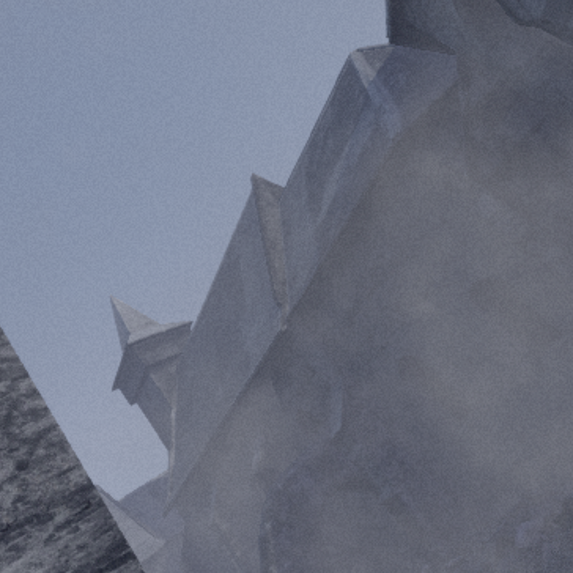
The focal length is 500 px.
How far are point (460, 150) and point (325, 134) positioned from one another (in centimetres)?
875

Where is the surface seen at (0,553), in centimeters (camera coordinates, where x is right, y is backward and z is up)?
(-200, -338, -186)

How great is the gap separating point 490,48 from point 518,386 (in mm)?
7208

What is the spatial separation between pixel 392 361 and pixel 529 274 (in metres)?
4.13

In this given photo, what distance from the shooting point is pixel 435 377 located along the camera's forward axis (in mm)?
12923

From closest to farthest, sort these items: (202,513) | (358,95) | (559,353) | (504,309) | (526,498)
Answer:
(526,498) → (559,353) → (504,309) → (358,95) → (202,513)

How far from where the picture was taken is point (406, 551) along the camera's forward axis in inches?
563

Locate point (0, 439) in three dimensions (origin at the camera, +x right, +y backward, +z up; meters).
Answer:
(-2.30, -3.87, -1.23)

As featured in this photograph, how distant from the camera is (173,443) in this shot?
975 inches

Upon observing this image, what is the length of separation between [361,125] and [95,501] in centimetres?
1190

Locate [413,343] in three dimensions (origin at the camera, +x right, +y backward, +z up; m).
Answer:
(3.09, -12.83, -1.42)

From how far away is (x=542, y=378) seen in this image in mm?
11035

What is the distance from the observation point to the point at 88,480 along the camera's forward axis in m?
3.96

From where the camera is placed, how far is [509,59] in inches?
284

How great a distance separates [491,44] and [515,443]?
855 cm

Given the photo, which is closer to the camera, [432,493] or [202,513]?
[432,493]

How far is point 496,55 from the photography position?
287 inches

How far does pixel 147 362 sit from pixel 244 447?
1057 cm

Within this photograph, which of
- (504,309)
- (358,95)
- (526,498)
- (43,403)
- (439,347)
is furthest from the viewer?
(358,95)

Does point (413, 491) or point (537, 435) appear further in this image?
point (413, 491)

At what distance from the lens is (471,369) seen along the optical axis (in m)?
12.0

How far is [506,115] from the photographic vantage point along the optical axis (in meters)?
7.58

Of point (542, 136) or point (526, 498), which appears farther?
point (526, 498)
